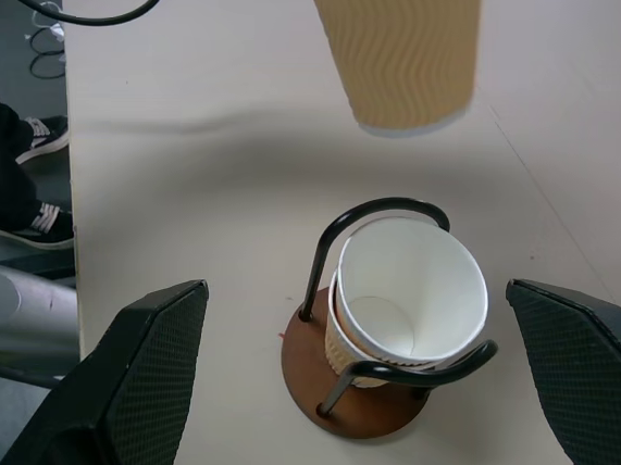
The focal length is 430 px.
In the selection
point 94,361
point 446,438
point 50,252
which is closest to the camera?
point 94,361

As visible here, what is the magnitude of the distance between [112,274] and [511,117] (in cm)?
40.2

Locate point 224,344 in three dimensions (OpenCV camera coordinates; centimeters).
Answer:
(-5.8, 7.6, 28.8)

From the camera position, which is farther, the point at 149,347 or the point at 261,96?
the point at 261,96

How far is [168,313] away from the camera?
7.8cm

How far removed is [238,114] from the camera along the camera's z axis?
1.313ft

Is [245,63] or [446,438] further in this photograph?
[245,63]

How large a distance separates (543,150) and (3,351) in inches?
22.83

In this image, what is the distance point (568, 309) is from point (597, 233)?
1.181 feet

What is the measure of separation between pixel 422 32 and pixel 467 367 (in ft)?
0.422

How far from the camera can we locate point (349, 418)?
0.264m

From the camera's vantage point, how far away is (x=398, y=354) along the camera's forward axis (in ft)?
0.618

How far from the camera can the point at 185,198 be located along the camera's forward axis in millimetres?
348

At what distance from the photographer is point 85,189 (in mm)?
341

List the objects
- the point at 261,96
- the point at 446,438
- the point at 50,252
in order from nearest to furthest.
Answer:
the point at 446,438, the point at 261,96, the point at 50,252

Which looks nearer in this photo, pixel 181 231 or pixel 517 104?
pixel 181 231

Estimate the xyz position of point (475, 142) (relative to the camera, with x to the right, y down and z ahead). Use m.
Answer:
(0.160, -0.087, 0.417)

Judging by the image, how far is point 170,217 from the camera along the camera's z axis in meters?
0.337

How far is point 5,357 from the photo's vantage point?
0.447m

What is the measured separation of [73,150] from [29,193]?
0.855 metres

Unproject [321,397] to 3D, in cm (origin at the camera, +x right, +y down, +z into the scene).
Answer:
(0.7, 10.4, 27.0)

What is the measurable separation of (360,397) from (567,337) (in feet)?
0.691

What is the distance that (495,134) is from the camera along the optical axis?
1.401 feet
